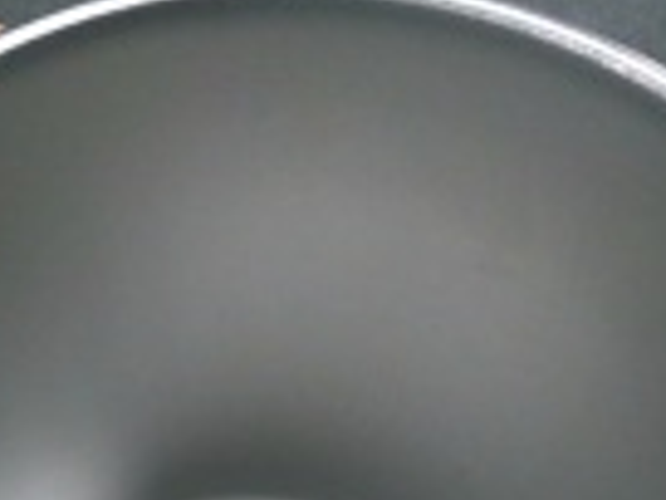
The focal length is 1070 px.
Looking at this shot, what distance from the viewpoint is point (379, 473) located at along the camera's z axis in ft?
0.351

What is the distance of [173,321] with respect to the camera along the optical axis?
9.8 centimetres

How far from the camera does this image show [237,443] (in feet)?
0.351

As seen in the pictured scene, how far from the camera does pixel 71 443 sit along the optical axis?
98mm

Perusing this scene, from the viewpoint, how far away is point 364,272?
9.9 centimetres

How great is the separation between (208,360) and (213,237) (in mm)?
13

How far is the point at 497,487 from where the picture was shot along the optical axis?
3.97 inches

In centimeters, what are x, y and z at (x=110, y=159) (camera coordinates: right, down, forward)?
(-1.9, -0.8, 8.9)

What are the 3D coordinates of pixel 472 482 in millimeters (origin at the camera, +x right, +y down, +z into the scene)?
(13, 22, 102)

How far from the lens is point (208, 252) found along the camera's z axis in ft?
0.317

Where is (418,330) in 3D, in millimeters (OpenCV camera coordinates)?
(8, 8, 100)

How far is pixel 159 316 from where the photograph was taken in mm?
97

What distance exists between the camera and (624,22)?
1498 millimetres
